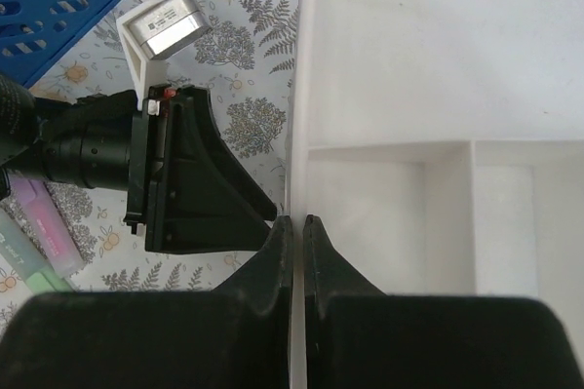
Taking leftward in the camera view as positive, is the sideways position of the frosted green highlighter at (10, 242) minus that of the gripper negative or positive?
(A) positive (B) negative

A

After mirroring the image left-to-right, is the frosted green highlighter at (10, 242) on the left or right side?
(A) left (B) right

B

